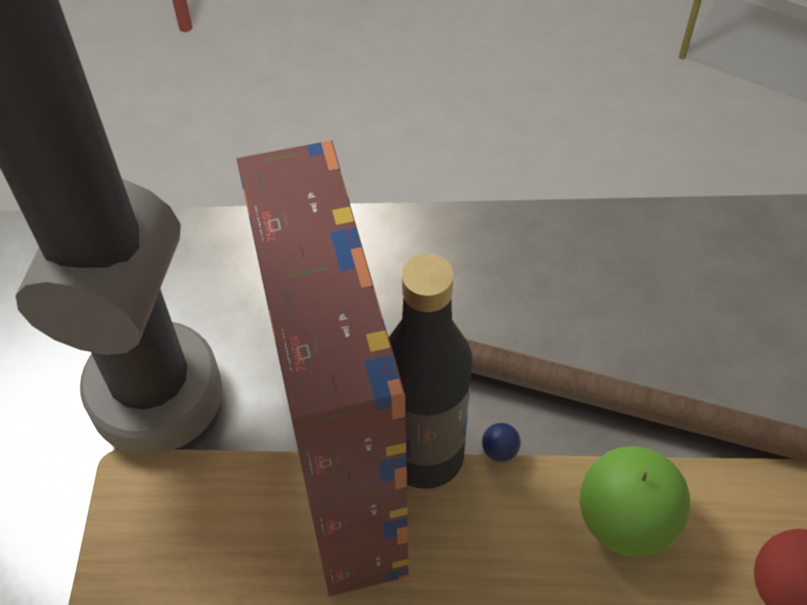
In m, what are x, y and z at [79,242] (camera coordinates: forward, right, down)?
(0.612, -0.191, -0.036)

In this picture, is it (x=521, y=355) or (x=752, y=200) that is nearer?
(x=521, y=355)

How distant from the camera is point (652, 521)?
0.695m

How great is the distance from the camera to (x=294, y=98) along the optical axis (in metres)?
2.005

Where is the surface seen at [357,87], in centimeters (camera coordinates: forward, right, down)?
(202.0, -9.0, -41.7)

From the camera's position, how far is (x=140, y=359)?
2.377ft

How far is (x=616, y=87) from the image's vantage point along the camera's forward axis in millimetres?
2013

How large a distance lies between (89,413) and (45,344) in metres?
0.108

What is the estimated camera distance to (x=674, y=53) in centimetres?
206.5

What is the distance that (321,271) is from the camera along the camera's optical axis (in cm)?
56.5

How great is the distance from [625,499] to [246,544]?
272mm

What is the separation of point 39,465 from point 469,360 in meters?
0.354

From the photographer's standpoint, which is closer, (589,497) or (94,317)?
(94,317)

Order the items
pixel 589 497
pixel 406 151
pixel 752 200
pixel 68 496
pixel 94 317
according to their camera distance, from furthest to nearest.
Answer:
pixel 406 151
pixel 752 200
pixel 68 496
pixel 589 497
pixel 94 317

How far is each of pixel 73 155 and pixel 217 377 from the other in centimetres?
28.1

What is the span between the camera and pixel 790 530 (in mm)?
709

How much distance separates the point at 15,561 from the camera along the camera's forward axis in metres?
0.750

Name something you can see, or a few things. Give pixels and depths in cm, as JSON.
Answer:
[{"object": "bottle", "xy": [432, 373], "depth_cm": 65.1}, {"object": "box", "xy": [332, 362], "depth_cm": 53.2}]
